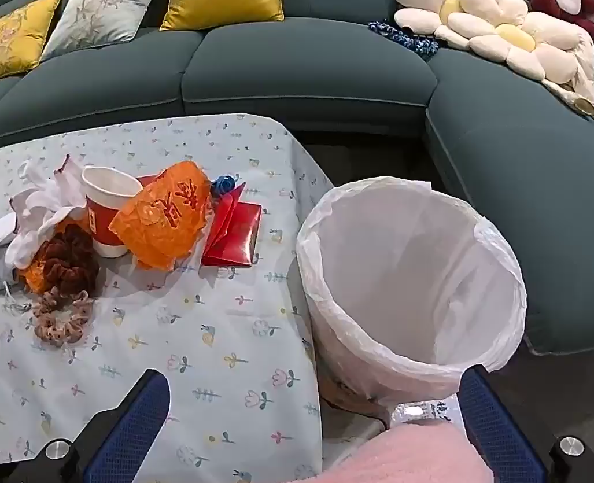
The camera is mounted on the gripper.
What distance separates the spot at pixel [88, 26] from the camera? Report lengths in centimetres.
Close to 92.5 cm.

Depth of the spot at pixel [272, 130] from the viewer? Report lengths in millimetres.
Its depth is about 544 mm.

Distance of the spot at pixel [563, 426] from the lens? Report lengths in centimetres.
It's roughly 64.2 cm from the lens.

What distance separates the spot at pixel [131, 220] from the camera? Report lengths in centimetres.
I'd estimate 30.6 cm.

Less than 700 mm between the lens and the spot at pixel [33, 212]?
Yes.

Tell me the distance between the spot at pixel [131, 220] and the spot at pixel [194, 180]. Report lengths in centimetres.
Best guess: 10.0 cm.

